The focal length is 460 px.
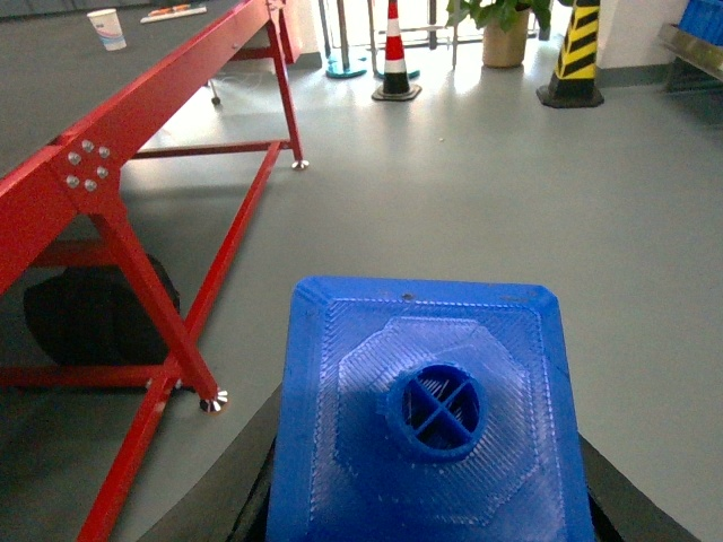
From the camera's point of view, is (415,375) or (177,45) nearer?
(415,375)

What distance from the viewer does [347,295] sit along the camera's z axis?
0.229 feet

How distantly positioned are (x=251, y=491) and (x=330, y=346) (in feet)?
0.075

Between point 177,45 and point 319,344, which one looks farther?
point 177,45

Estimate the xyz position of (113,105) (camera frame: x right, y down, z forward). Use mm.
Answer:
(-487, -337, 859)

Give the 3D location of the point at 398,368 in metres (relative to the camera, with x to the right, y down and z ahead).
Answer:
(0.004, 0.012, 0.065)

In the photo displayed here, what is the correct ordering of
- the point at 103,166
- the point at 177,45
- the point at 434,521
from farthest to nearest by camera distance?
the point at 177,45 → the point at 103,166 → the point at 434,521

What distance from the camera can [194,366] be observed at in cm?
116.6

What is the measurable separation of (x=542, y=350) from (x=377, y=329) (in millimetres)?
25

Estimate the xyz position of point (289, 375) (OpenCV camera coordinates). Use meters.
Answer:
(-0.012, 0.013, 0.066)

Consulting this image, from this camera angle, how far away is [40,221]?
0.679m

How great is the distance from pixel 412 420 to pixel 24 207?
30.91 inches

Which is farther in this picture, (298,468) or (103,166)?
(103,166)

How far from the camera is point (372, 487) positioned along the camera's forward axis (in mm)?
62

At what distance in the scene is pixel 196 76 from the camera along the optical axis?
3.915ft

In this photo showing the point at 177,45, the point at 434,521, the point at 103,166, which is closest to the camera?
the point at 434,521

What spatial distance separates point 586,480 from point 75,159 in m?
0.884

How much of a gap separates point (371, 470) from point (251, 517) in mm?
17

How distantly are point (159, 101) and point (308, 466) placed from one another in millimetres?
1146

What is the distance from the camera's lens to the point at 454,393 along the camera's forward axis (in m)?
0.064

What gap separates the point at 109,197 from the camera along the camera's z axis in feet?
2.719

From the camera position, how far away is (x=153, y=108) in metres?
0.989

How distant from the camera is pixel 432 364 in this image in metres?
0.065
